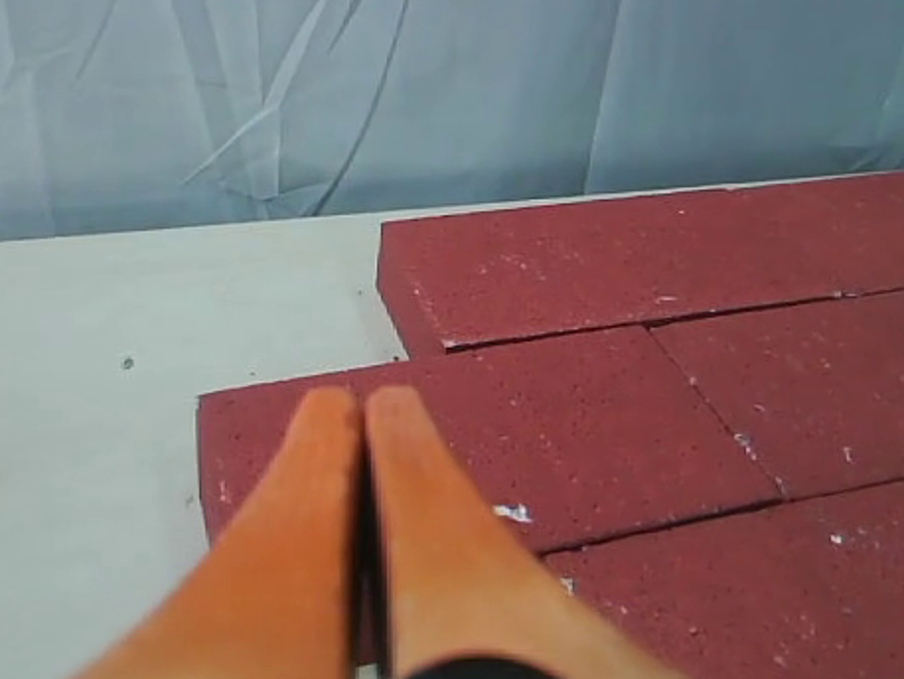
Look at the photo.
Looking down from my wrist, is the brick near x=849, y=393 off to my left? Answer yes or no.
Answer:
no
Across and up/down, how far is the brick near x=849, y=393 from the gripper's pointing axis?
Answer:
right 9.4 in and down 7.1 in
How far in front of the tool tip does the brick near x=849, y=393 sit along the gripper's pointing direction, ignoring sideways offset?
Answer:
12.4 in
